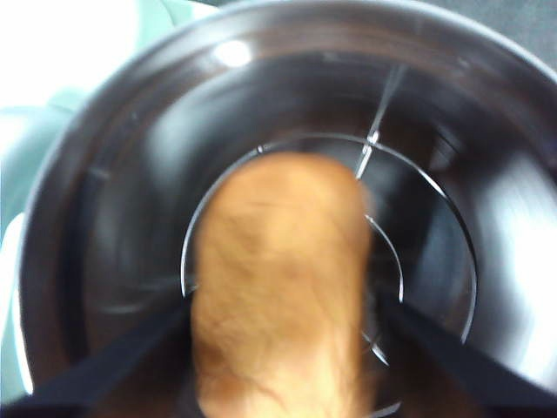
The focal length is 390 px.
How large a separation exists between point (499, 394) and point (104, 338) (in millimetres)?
103

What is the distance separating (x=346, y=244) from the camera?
97 millimetres

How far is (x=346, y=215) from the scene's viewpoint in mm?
99

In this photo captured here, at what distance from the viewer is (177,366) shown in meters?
0.102

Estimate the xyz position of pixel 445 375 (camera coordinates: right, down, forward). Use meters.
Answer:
(0.031, 0.033, 0.077)

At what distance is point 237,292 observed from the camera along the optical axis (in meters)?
0.093

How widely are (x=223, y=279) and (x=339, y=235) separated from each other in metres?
0.030

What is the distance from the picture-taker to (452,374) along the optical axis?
76mm

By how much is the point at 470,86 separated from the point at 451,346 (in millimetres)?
54

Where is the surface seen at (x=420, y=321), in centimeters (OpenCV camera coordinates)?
(3.3, 2.8, 9.7)

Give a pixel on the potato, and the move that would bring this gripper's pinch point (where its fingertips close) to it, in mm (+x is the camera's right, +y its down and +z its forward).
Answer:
(276, 287), offset (-3, -11, -32)

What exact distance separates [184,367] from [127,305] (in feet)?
0.096

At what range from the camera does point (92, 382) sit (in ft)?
0.243

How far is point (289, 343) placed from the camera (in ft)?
0.296

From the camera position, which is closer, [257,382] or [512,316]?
[257,382]

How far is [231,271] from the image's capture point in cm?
9.4

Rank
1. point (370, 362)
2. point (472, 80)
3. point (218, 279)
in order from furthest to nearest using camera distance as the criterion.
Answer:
point (370, 362), point (218, 279), point (472, 80)

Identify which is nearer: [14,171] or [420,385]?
[420,385]
